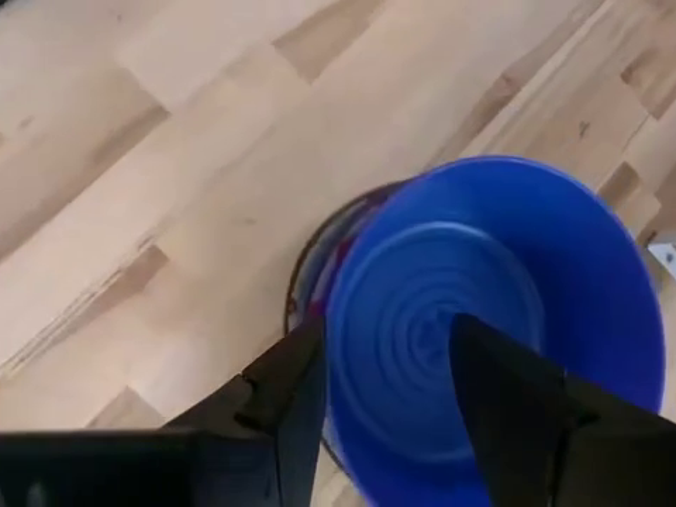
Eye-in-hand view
**What depth would a depth sensor at the camera report for the point at (218, 271)?
(A) 6 inches
(B) 10 inches
(C) 4 inches
(D) 16 inches**
(B) 10 inches

**What depth would a depth sensor at the camera report for the point at (589, 314)?
(A) 2 inches
(B) 12 inches
(C) 4 inches
(D) 7 inches**
(D) 7 inches

**What depth would a depth sensor at the camera report for the point at (457, 31)?
(A) 3 inches
(B) 8 inches
(C) 5 inches
(D) 11 inches**
(D) 11 inches

**What depth would a depth sensor at the camera report for the point at (320, 403)?
(A) 5 inches
(B) 4 inches
(C) 2 inches**
(B) 4 inches

**What depth would a depth sensor at the camera report for the point at (4, 197)?
(A) 6 inches
(B) 24 inches
(C) 9 inches
(D) 15 inches**
(C) 9 inches

**What depth would a depth sensor at the camera report for the point at (352, 107)?
(A) 22 inches
(B) 11 inches
(C) 2 inches
(D) 5 inches**
(B) 11 inches

